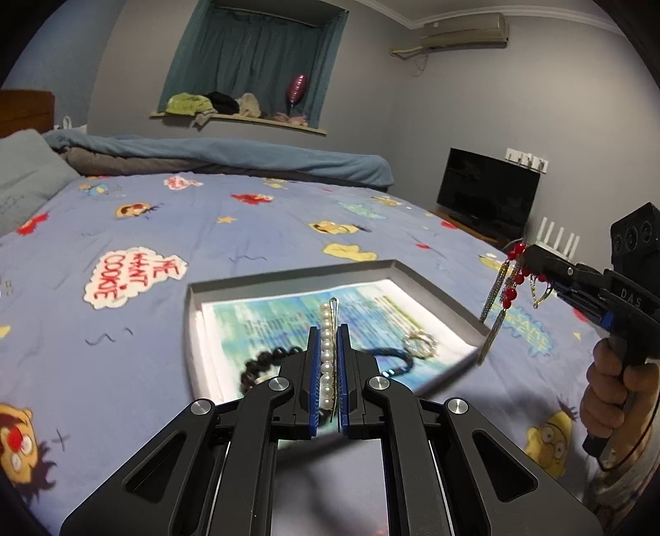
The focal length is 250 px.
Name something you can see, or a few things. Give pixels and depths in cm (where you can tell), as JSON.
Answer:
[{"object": "grey tray", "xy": [288, 280], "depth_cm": 29.9}, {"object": "folded blue blanket", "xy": [227, 152], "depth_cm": 93.7}, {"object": "pearl hair clip", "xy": [327, 354], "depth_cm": 10.5}, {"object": "TV", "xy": [487, 191], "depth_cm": 131.9}, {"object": "blue cartoon bedspread", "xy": [164, 230], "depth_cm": 39.9}, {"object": "dark band", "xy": [390, 354]}]

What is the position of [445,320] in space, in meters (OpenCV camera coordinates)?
(0.151, 0.062, 0.305)

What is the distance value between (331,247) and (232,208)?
29.6 cm

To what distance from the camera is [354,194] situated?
40.46 inches

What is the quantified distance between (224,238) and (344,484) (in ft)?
1.338

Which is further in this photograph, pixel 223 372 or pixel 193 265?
pixel 193 265

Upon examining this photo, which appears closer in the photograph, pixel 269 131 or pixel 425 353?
pixel 425 353

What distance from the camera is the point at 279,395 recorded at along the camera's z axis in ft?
0.237

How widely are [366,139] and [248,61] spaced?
1.562 metres

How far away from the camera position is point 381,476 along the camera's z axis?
0.425ft

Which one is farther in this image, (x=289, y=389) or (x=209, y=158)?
(x=209, y=158)

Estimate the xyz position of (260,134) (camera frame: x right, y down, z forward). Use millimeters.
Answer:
(-610, -1205, 1918)

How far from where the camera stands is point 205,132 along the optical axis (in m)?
1.697

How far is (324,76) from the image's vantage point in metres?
1.847

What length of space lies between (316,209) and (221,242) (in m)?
0.351

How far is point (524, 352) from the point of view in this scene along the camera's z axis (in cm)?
27.2

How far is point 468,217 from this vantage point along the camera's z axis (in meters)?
1.468

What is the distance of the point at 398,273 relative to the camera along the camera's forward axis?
37.3 centimetres
